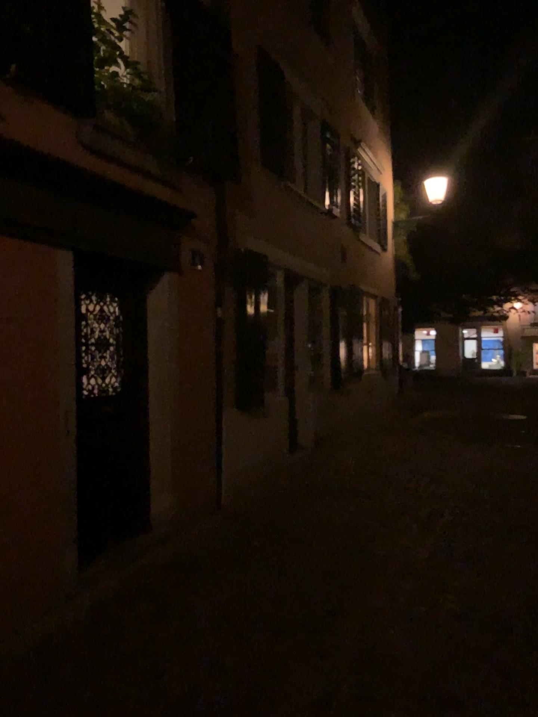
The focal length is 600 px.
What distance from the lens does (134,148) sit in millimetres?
4113

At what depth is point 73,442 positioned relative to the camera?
3.58 meters

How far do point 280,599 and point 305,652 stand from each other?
585 millimetres

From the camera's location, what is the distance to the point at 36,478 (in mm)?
3299

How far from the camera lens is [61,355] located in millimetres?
3492

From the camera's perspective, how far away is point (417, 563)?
401 centimetres

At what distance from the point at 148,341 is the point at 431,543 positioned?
8.36 ft

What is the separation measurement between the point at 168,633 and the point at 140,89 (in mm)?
3418

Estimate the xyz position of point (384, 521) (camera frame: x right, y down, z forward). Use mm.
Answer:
(948, 1392, 4922)

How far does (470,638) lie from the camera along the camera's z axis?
9.88 ft

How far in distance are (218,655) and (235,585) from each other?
2.56 feet

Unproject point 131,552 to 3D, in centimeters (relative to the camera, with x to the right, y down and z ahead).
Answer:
(-95, 140, 418)

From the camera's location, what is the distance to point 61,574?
3467 mm

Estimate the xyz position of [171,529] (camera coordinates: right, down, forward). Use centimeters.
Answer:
(-75, 138, 466)

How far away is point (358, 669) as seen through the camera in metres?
2.80

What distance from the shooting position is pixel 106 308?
165 inches
